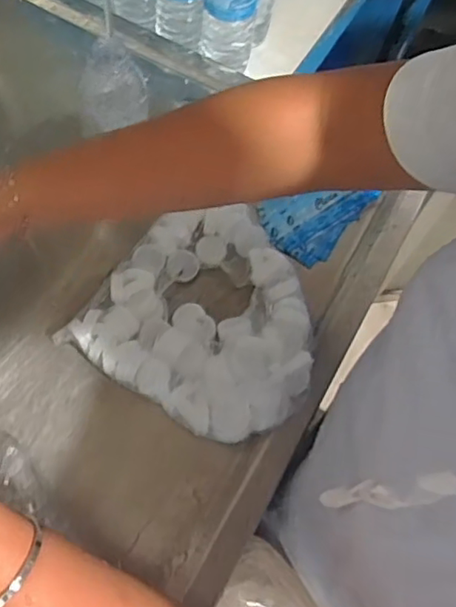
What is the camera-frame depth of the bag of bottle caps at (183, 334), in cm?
54.5
